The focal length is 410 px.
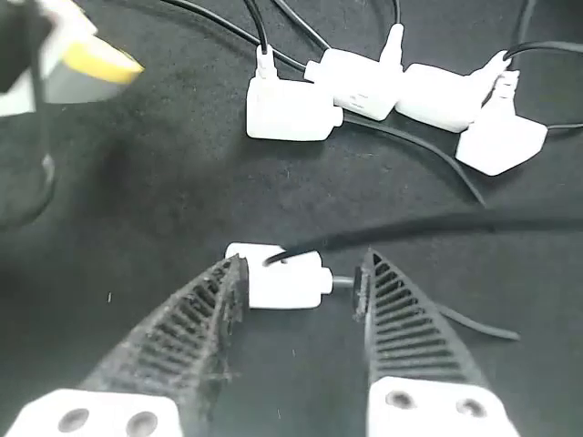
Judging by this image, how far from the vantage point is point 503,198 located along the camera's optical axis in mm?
267

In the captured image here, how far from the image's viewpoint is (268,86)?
0.711ft

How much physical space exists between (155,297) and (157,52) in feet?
0.47

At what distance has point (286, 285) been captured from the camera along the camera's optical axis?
0.661 ft

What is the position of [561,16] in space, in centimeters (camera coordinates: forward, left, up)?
(32.3, -21.6, 15.4)

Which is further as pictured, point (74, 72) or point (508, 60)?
point (508, 60)

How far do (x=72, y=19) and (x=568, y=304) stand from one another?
0.993 ft

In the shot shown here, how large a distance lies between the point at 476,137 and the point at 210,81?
16.3cm

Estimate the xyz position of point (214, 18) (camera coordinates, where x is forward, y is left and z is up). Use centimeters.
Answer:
(25.7, 4.5, 12.0)

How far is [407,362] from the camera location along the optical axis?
0.09 m

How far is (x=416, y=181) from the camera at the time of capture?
0.26m

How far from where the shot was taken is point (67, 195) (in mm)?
214

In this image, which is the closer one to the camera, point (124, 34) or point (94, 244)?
point (94, 244)

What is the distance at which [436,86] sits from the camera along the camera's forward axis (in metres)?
0.25

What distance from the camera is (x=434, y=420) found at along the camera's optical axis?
7.3cm

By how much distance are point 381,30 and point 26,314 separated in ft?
0.88

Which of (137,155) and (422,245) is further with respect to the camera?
(422,245)
